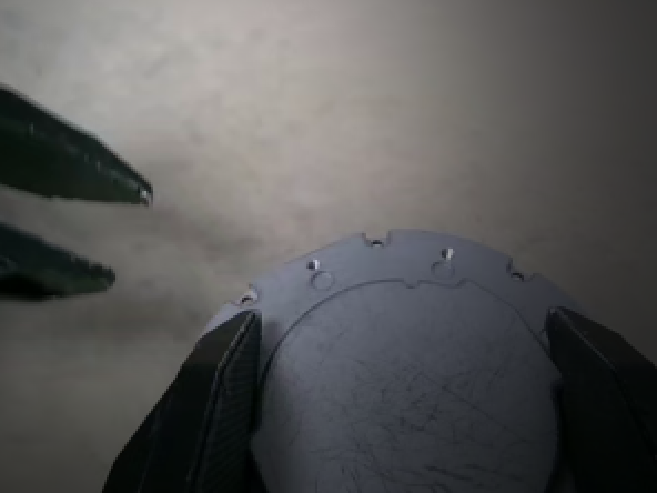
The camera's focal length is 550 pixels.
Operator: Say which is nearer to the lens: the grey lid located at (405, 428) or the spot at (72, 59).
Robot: grey lid located at (405, 428)
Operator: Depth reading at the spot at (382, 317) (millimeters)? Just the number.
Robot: 104
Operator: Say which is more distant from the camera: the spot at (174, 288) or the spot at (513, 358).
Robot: spot at (174, 288)
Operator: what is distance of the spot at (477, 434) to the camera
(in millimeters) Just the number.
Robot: 88
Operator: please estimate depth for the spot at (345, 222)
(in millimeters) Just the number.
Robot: 170
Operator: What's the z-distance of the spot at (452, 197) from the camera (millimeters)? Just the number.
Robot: 171
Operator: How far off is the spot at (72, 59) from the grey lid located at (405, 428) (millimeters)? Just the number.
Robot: 225
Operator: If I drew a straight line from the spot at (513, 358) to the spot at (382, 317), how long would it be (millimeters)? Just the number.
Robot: 25
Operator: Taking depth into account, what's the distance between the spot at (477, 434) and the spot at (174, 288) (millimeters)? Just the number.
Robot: 100
